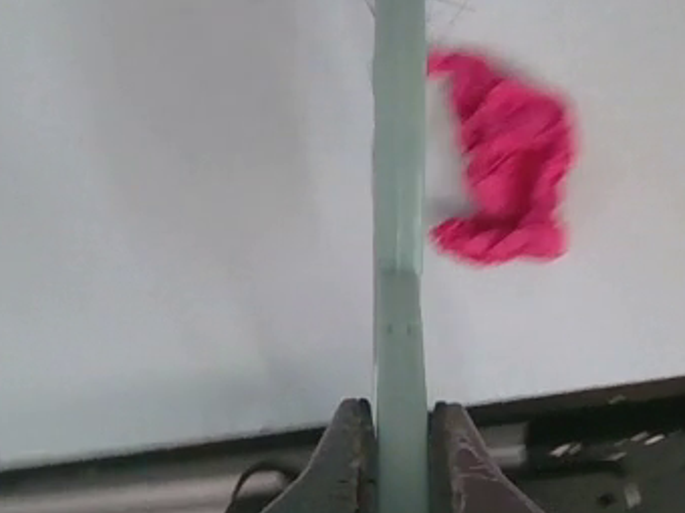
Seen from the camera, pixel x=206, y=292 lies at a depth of 396 millimetres.
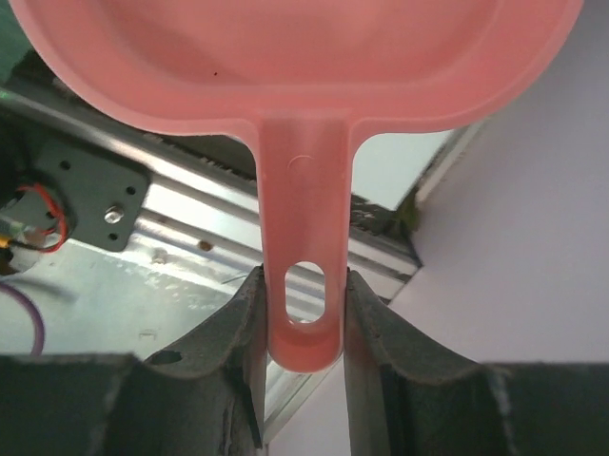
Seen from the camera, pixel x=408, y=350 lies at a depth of 77 millimetres.
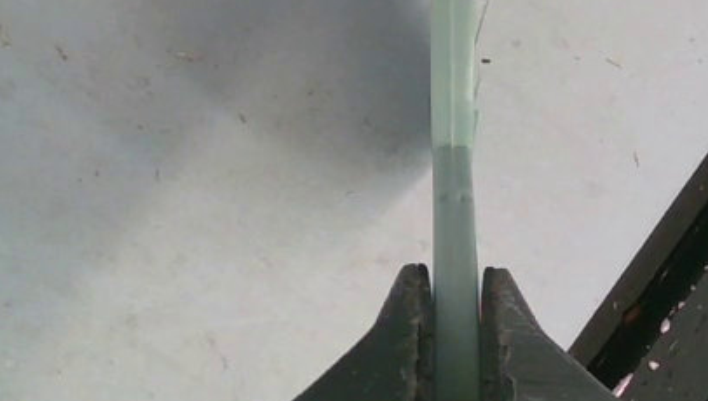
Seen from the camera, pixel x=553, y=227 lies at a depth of 296 millimetres.
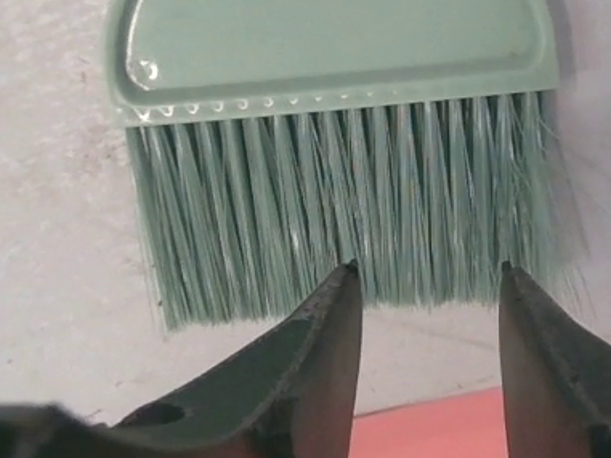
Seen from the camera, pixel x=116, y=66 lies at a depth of 198 millimetres.
